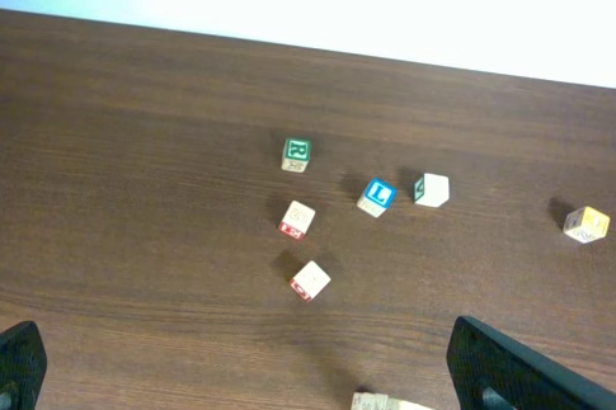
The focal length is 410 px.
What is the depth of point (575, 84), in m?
0.64
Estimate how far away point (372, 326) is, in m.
0.47
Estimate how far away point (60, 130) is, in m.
0.53
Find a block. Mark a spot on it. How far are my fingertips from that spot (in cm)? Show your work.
Where the fingertips would meet: pixel (246, 342), depth: about 9.5 cm
Block: pixel (586, 226), depth: about 50.5 cm
Ahead = object depth - fingertip depth = 50.5 - 9.5 = 41.0 cm
Right of the fingertips: about 41.7 cm
Down from the fingertips: about 0.4 cm
Total distance = sqrt(ahead^2 + right^2 + down^2) = sqrt(41.0^2 + 41.7^2 + 0.4^2) = 58.5 cm
